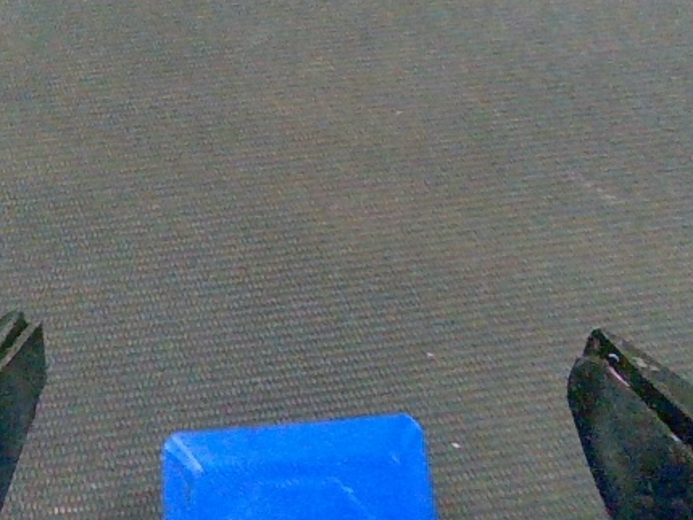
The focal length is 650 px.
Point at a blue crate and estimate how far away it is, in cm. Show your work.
Pixel: (339, 482)
Opposite edges: (163, 479), (429, 479)
Size in the image = 429 − 163 = 266 px
Actual size ≈ 4.3 cm
Depth = focal length × actual size / size in the image = 650 × 4.3 / 266 = 10.5 cm
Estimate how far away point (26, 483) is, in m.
0.163
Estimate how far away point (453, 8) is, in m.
0.240
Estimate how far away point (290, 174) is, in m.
0.206
